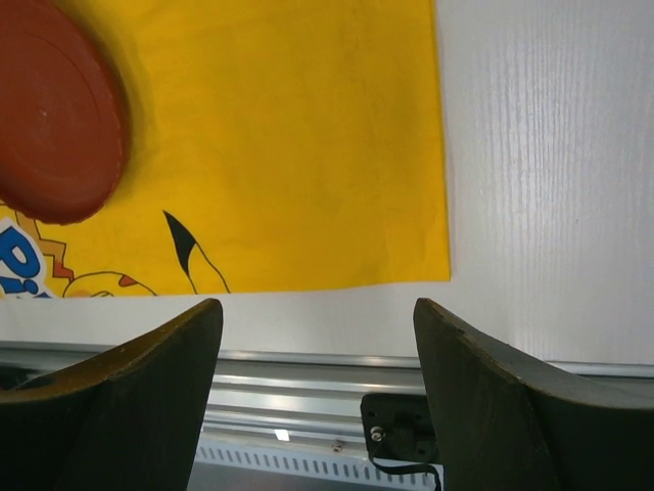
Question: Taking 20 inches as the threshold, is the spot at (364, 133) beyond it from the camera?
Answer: No

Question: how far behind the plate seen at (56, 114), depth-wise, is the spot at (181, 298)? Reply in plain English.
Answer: Behind the plate seen at (56, 114), at a greater camera distance, sits the spot at (181, 298), by 2.1 inches.

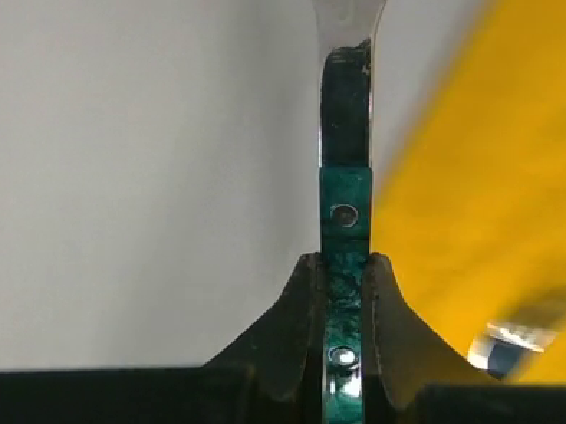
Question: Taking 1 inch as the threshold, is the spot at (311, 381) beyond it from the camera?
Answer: Yes

